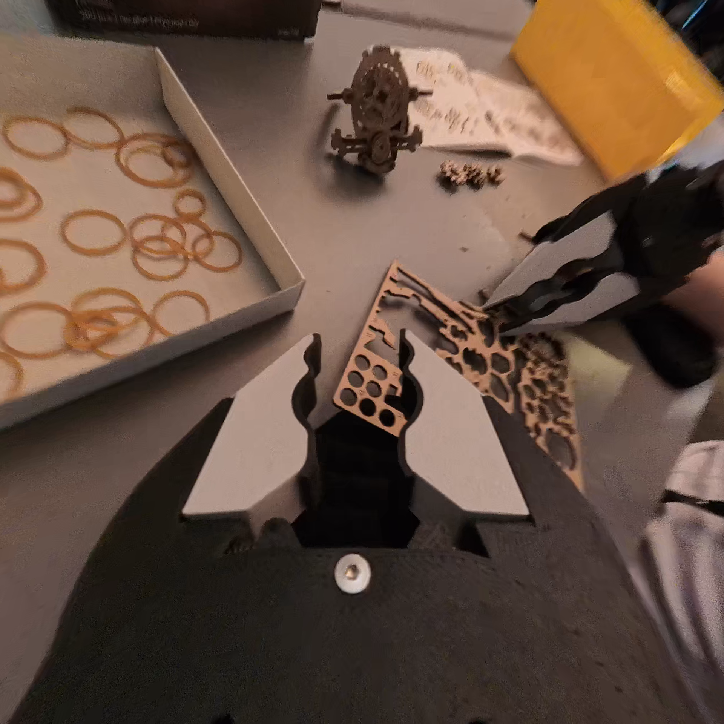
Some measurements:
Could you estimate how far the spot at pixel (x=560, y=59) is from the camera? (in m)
0.445 m

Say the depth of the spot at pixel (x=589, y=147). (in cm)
47.0 cm

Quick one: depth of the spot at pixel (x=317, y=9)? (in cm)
27.4 cm

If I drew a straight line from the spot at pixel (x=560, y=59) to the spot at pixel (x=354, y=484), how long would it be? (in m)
0.653 m

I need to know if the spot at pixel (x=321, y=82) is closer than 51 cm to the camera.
yes

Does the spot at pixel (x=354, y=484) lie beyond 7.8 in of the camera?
no

